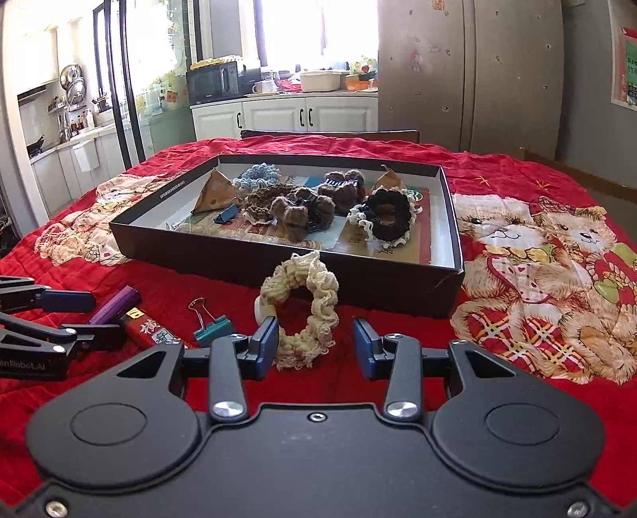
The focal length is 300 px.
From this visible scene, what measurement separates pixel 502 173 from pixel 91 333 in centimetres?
57.4

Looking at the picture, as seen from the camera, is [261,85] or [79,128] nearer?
[261,85]

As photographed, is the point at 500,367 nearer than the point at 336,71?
Yes

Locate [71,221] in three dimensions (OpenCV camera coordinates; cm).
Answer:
(-41.2, -4.9, 36.8)

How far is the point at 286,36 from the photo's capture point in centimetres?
184.8

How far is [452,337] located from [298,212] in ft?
0.522

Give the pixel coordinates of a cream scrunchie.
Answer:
(307, 311)

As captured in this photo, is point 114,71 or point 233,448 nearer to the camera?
point 233,448

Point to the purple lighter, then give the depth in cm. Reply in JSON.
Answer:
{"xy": [116, 305], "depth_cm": 19.9}

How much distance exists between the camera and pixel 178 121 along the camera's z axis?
6.454ft

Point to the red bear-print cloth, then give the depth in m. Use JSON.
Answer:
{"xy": [538, 279], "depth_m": 0.207}

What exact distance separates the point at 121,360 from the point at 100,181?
307.9 cm

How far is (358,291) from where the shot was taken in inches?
7.64

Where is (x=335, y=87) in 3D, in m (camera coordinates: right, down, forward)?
(0.117, -1.061, 1.710)

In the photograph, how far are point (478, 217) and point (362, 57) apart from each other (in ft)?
5.898

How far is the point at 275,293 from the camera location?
18.3cm

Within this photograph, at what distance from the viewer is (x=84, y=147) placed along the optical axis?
2.044 meters

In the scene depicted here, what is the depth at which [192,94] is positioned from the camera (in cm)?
184.8

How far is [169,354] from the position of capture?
0.075 meters

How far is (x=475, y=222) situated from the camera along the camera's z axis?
0.295m
